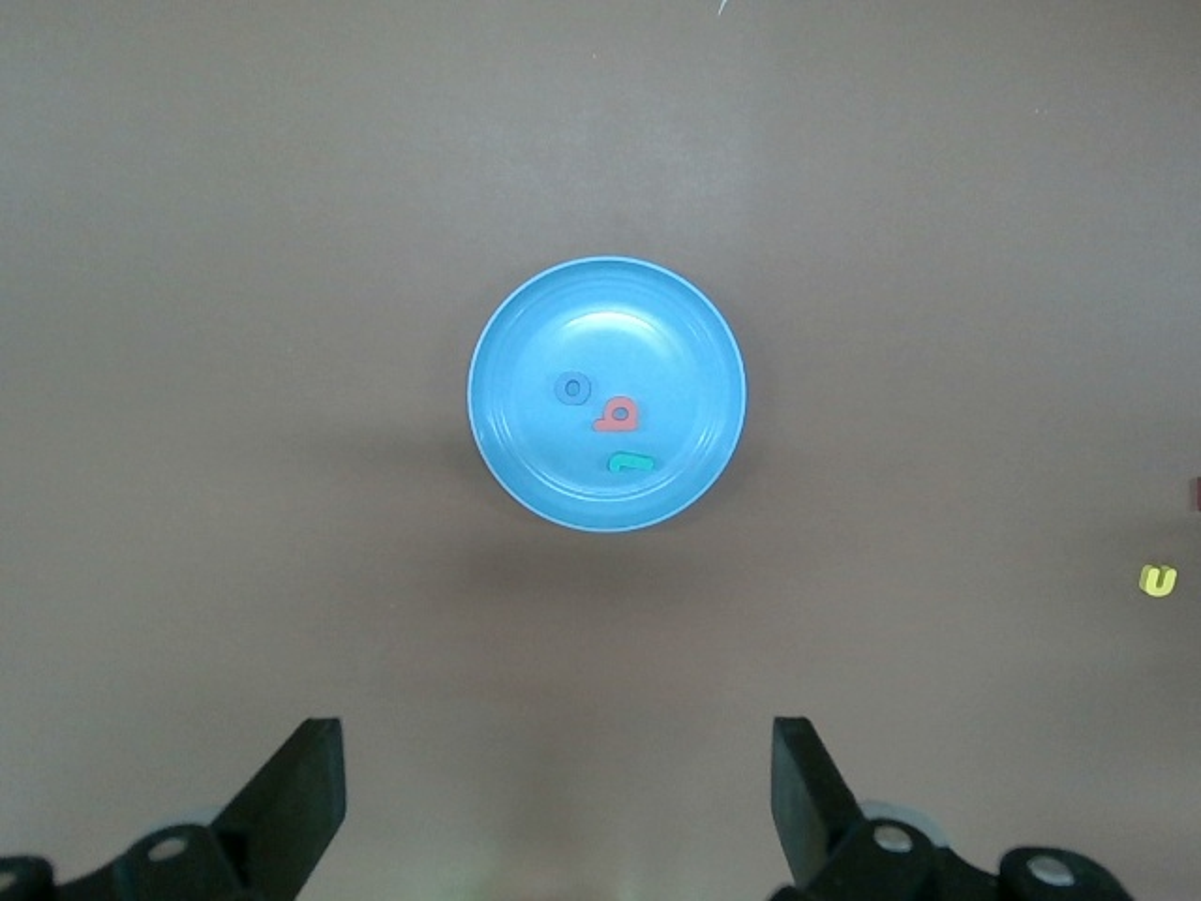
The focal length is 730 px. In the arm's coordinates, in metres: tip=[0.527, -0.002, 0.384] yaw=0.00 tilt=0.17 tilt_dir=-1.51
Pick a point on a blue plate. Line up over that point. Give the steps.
Blue plate: pixel (607, 385)
Where the gripper would land: (585, 409)
Gap right in the image ≈ 0.016 m
Gap up in the image ≈ 0.017 m
Image right, in the arm's axes = (cos(yaw), sin(yaw)) = (cos(0.00), sin(0.00)) = (1.000, 0.000)
Image up, in the arm's axes = (-sin(yaw), cos(yaw)) = (0.000, 1.000)
Move = gap right × image right + gap up × image up = 0.016 × (1.000, 0.000) + 0.017 × (0.000, 1.000) = (0.016, 0.017) m
New position = tip + move = (0.527, -0.002) + (0.016, 0.017) = (0.543, 0.015) m
Distance to move = √(0.016² + 0.017²) = 0.023 m
Lined up before the move (within 0.02 m)? 0.023 ≥ 0.02, so no
